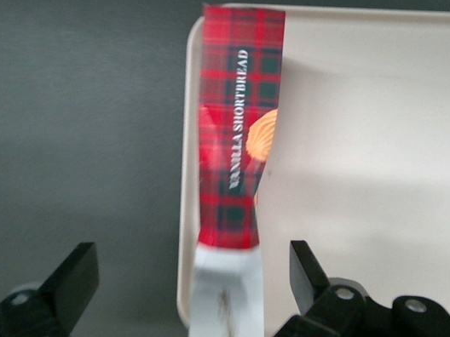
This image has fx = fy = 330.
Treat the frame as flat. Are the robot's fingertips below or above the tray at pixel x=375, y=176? below
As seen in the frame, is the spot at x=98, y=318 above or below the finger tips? below
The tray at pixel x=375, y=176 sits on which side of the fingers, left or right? right
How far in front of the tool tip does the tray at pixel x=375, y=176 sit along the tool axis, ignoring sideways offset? 9.7cm
